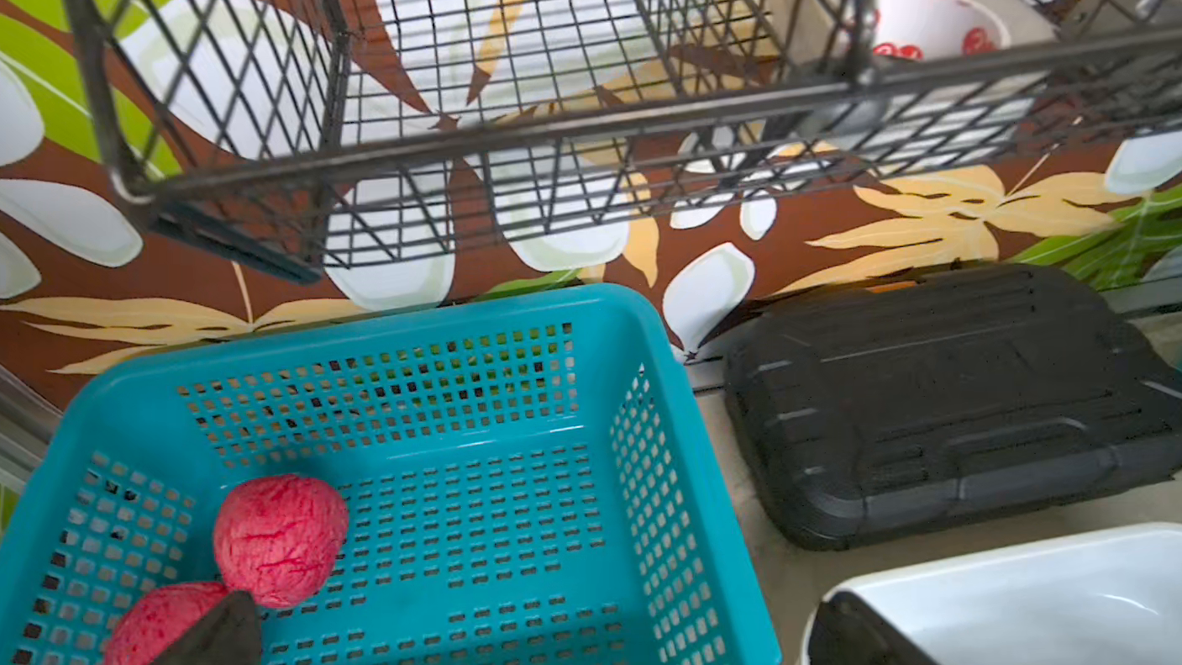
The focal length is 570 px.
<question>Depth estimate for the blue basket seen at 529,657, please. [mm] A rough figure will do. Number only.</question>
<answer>320</answer>
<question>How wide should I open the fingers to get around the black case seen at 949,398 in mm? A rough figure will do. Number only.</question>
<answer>149</answer>
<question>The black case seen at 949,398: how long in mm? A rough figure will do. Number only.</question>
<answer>247</answer>
